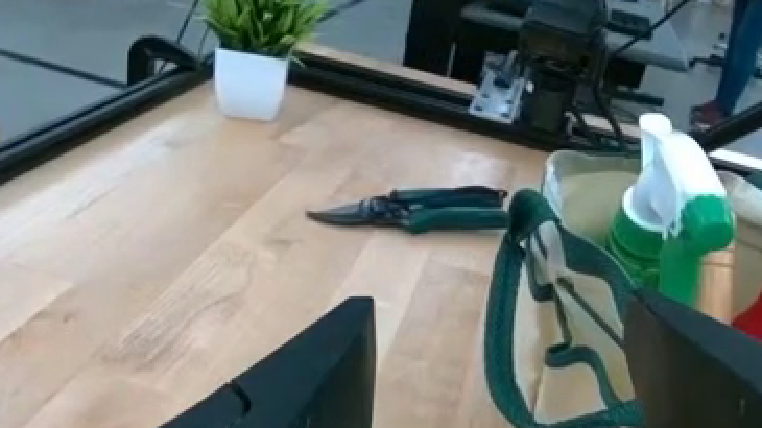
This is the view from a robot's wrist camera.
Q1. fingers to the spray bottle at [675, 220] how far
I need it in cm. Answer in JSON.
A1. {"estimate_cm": 14.7}

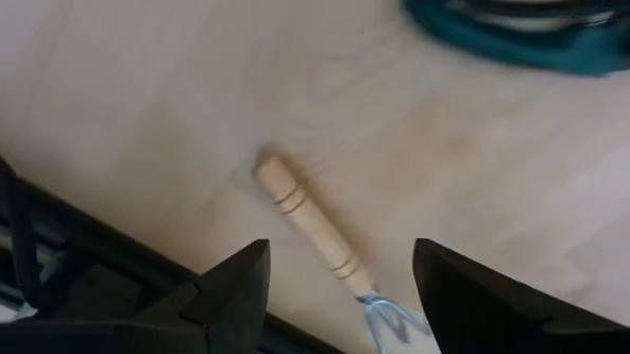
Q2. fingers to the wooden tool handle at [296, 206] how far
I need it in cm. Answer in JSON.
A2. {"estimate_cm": 8.2}

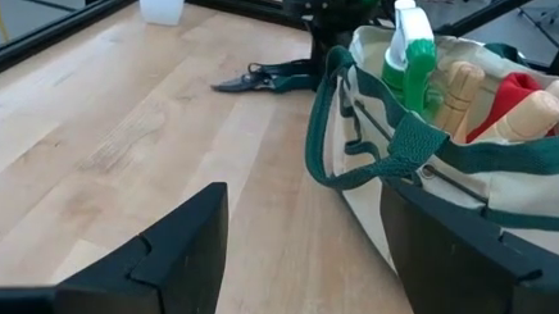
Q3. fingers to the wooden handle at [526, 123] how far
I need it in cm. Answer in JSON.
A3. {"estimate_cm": 16.8}

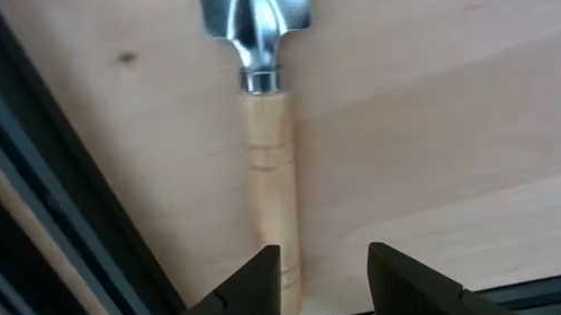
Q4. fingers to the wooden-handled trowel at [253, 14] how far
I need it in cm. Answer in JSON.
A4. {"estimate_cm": 7.6}

